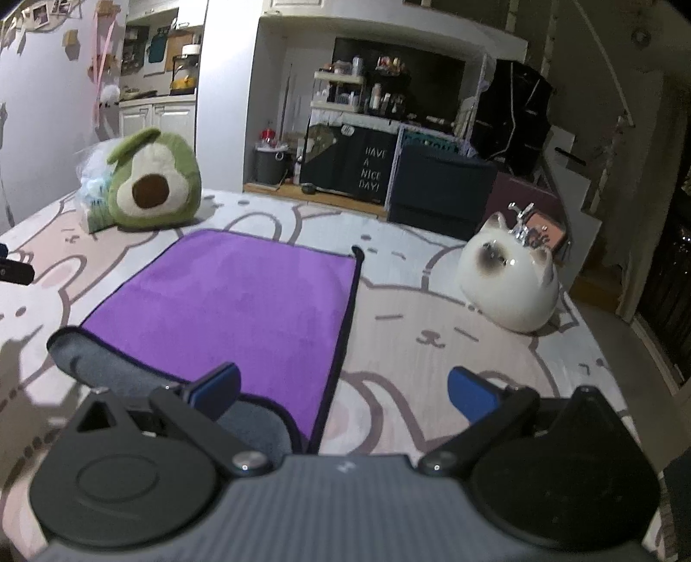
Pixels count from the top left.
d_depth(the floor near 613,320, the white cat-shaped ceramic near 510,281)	157.4 centimetres
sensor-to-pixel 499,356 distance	35.5 centimetres
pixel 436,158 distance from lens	105.8 centimetres
